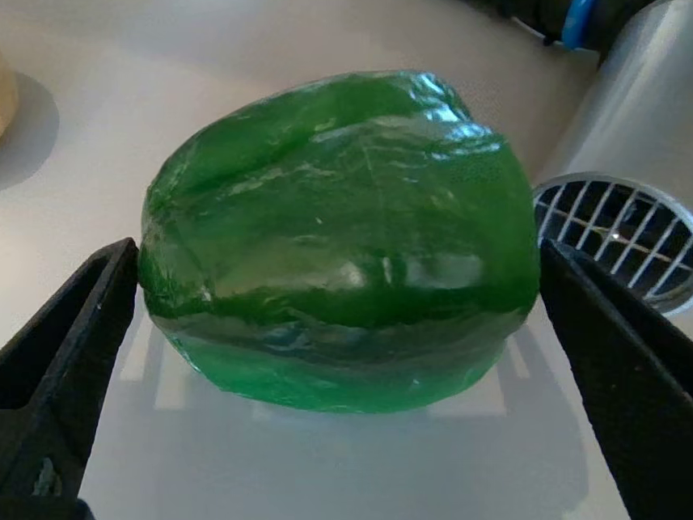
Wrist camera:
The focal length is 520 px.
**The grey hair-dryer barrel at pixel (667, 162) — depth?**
0.145 m or so.

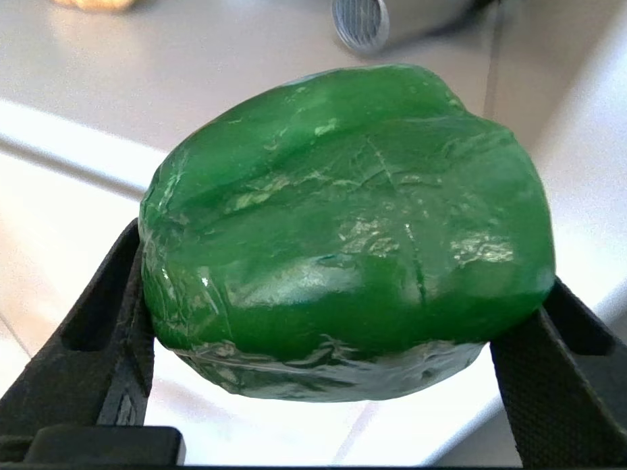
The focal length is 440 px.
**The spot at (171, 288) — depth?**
0.076 m or so.

